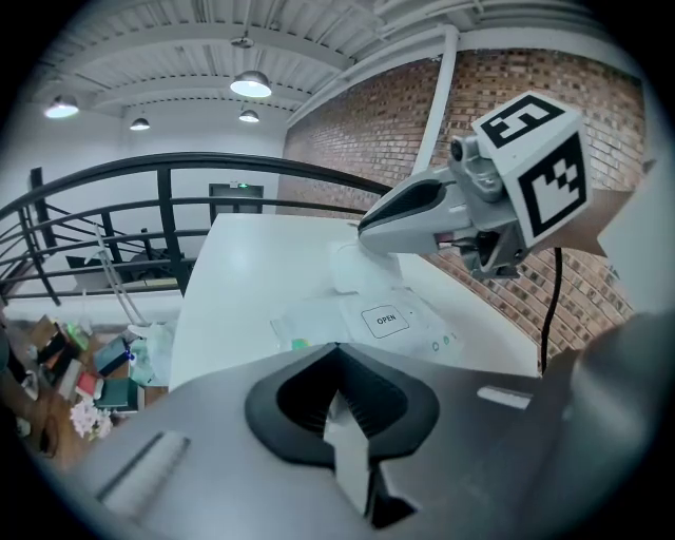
Seen from the camera, the surface at (396, 126) lies at a depth of 117.5 centimeters.
The 3D distance between the surface at (455, 190) and the surface at (214, 333) comes to 25.7 centimeters.
From the surface at (247, 280) to the surface at (396, 126) it is 179.5 centimeters.
A straight line from the surface at (445, 255) to the surface at (363, 189) would be 75.5 centimeters long.
The z-distance from the camera to the surface at (445, 255) is 101.4 centimeters.
Checking the surface at (370, 154) against the surface at (363, 189), the one with less depth is the surface at (363, 189).
The camera sees the surface at (214, 333) at a depth of 13.2 centimeters.
The camera's distance to the surface at (247, 280) is greater than its distance to the surface at (455, 190) by 11.0 centimeters.
